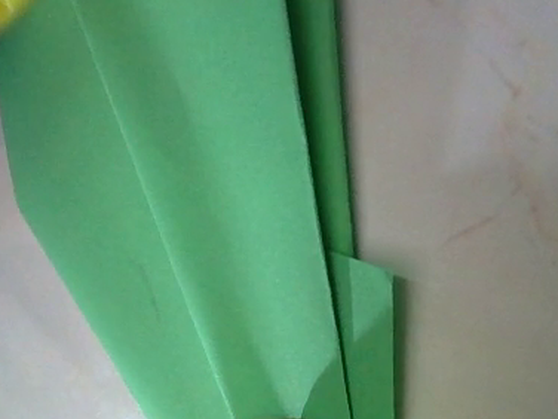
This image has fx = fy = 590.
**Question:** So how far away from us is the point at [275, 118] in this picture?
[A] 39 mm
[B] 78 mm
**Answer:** [B] 78 mm

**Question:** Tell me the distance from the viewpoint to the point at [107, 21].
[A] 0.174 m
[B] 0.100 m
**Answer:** [B] 0.100 m

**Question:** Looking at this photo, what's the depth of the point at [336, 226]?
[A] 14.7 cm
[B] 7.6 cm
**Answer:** [B] 7.6 cm

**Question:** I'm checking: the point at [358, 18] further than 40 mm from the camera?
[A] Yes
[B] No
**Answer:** [A] Yes

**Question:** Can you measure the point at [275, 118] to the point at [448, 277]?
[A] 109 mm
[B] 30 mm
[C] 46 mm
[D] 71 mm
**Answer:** [B] 30 mm

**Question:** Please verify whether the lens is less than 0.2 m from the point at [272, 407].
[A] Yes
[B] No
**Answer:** [A] Yes

